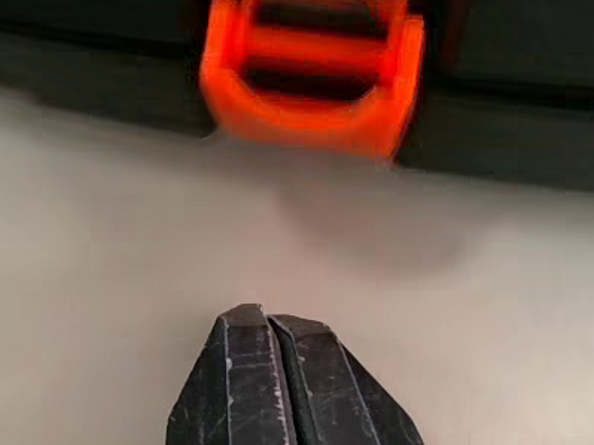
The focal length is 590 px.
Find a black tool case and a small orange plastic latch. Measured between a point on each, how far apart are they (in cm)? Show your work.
Black tool case: at (564, 79), depth ≈ 7.7 cm
Small orange plastic latch: at (369, 124), depth ≈ 7.9 cm
Offset across the image ≈ 2.5 cm
Depth offset = 7.9 − 7.7 = 0.2 cm
Distance = √(offset across the image² + depth offset²) = √(2.5² + 0.2²) = 2.5 cm
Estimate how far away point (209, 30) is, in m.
0.082
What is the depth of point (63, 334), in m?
0.111
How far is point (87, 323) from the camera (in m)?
0.111
